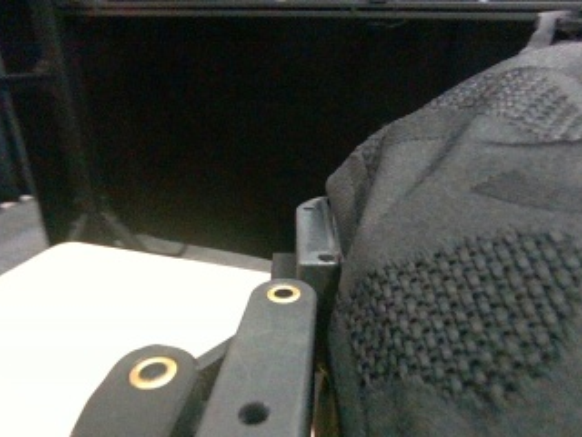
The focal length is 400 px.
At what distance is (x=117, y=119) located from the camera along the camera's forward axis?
1.21 m

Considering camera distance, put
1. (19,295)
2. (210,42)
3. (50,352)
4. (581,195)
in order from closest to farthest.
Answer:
(581,195)
(50,352)
(19,295)
(210,42)

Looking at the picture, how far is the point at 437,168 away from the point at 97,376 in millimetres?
390

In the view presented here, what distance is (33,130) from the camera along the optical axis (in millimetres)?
1265

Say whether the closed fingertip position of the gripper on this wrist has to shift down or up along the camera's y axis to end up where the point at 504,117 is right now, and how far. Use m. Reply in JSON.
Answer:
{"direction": "up", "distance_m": 0.026}

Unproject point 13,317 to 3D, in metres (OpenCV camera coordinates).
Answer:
(-0.311, 0.111, 0.440)

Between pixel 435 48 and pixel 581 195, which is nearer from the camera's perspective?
pixel 581 195

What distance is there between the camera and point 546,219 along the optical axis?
0.202 ft

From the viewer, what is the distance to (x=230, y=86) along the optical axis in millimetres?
1039

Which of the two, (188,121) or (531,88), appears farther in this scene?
(188,121)

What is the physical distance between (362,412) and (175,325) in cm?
40.5

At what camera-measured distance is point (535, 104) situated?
76 mm

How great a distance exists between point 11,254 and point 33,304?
1.61 meters

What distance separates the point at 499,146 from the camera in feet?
0.24

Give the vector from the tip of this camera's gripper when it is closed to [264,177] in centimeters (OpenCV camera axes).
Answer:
(-8.4, -12.1, 99.2)

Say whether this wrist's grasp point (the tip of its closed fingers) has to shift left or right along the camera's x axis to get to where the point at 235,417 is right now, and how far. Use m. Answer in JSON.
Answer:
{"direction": "left", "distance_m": 0.019}

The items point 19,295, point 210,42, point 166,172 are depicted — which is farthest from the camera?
point 166,172

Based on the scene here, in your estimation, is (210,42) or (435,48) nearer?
(435,48)

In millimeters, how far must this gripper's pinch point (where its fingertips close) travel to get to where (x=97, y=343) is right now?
382

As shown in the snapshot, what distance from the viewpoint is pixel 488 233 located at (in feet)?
0.21

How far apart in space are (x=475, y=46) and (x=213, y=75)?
0.63 metres

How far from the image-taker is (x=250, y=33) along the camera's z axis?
3.177ft

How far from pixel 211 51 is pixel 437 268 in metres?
1.08

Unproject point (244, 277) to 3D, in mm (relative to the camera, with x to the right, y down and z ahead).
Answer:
(-62, 79, 526)

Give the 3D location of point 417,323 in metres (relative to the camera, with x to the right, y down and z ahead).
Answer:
(0.020, 0.016, 0.061)

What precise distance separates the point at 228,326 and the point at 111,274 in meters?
0.20

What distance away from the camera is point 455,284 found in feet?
0.20
